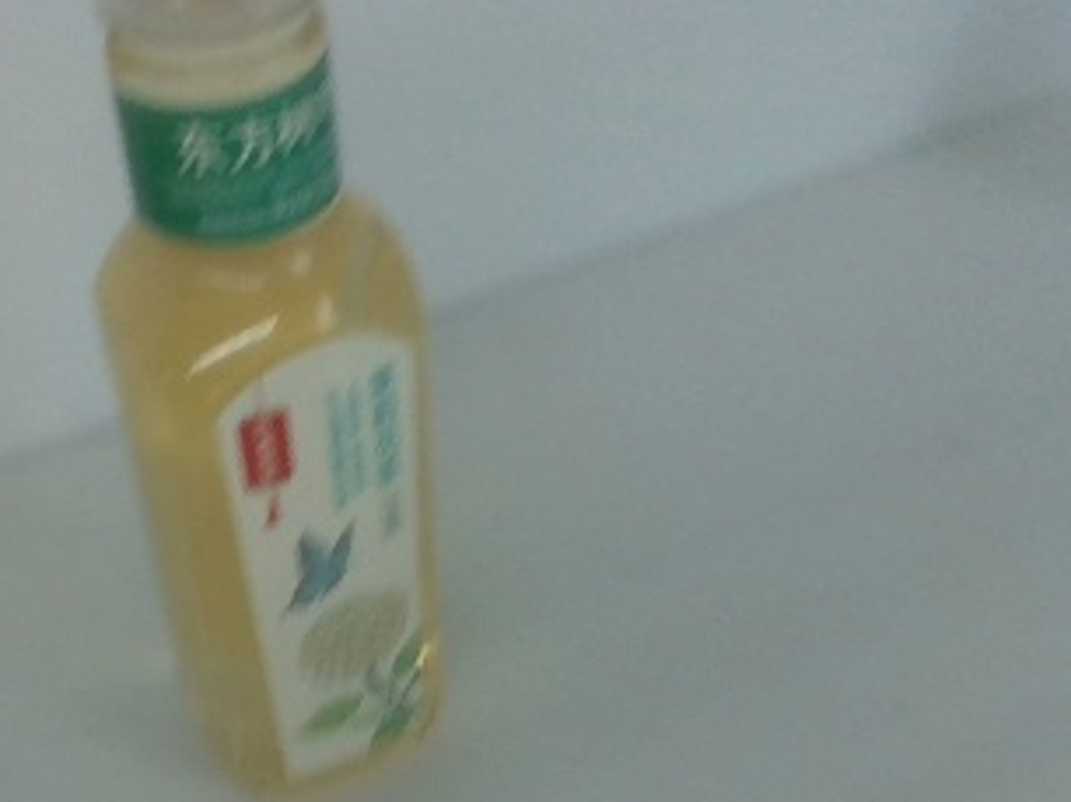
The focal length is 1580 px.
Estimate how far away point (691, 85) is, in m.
0.523
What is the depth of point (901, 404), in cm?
46.9
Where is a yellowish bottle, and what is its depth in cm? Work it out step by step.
Position in the image: (260, 302)
Edges: (123, 406), (425, 342)
Apparent span = sqrt((425 - 123)^2 + (406 - 342)^2) = 309 px
Real span ≈ 6.0 cm
Distance from the camera = focal length * real span / apparent span = 1580 * 6.0 / 309 = 30.7 cm
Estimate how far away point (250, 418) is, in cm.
29.8
